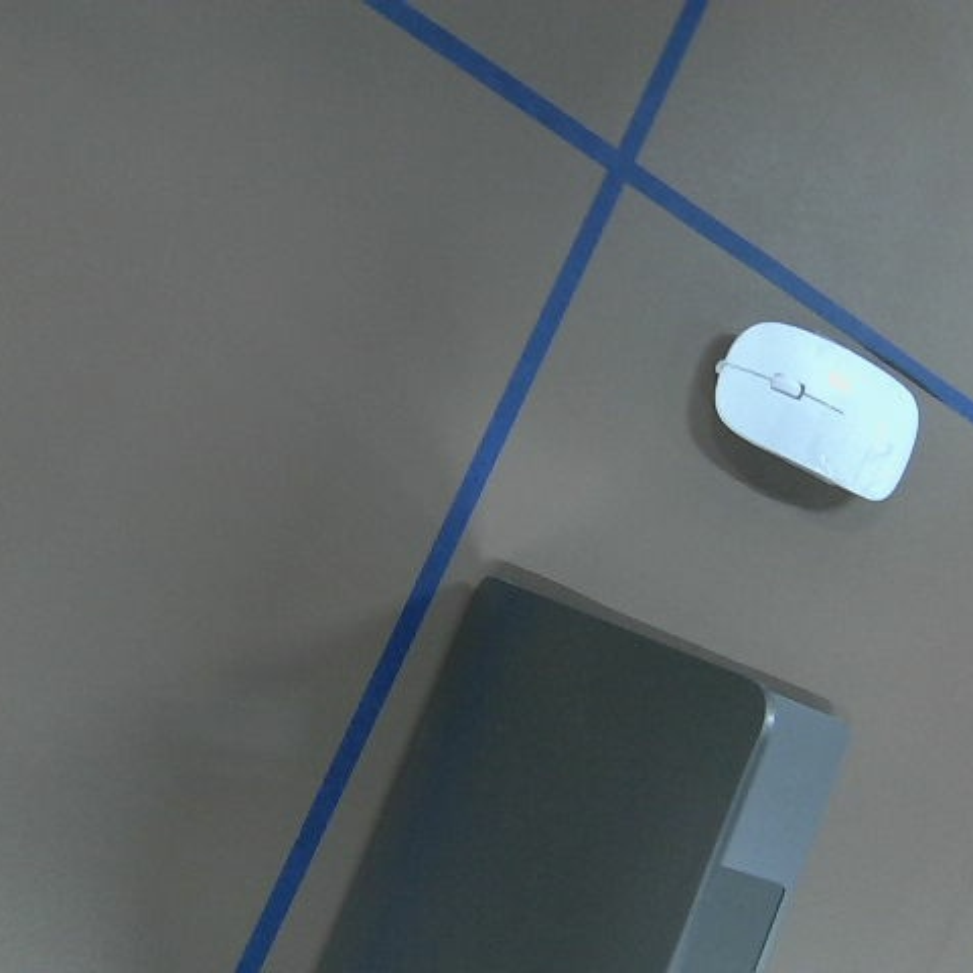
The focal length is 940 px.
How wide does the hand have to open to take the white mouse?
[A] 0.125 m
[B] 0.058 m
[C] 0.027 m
B

